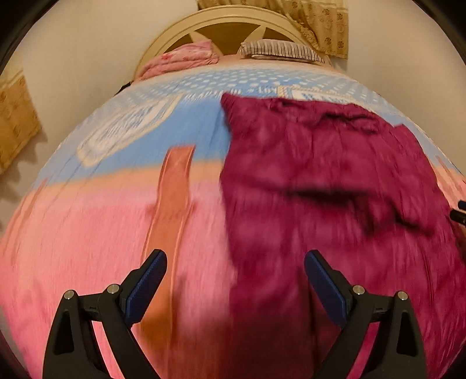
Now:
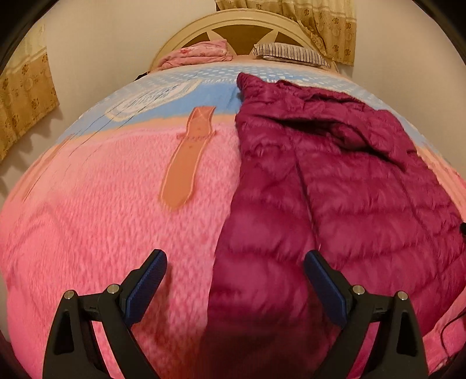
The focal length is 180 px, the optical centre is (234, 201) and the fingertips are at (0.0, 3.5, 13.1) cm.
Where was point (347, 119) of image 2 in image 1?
[376, 179]
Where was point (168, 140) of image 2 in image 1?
[136, 220]
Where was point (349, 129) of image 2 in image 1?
[380, 202]
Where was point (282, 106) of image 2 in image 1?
[285, 154]
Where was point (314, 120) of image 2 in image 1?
[336, 188]
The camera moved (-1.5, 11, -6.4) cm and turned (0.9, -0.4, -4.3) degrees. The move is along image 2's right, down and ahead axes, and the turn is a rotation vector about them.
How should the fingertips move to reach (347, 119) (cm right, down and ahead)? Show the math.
In image 1: (376, 179)
Lens distortion: too large to triangulate
Depth ≈ 19.9 cm
Right of the camera ≈ 15.9 cm
Down from the camera ≈ -11.6 cm
Offset = (right, down, depth) − fingertips = (15.9, -11.6, 19.9) − (0.0, 3.5, 13.1) = (15.9, -15.1, 6.8) cm
Between the fingers? no
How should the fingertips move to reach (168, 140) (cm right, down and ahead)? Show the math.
In image 1: (136, 220)
Lens distortion: too large to triangulate
Depth ≈ 25.5 cm
Right of the camera ≈ -10.3 cm
Down from the camera ≈ -9.3 cm
Offset = (right, down, depth) − fingertips = (-10.3, -9.3, 25.5) − (0.0, 3.5, 13.1) = (-10.3, -12.8, 12.4) cm
Between the fingers? no
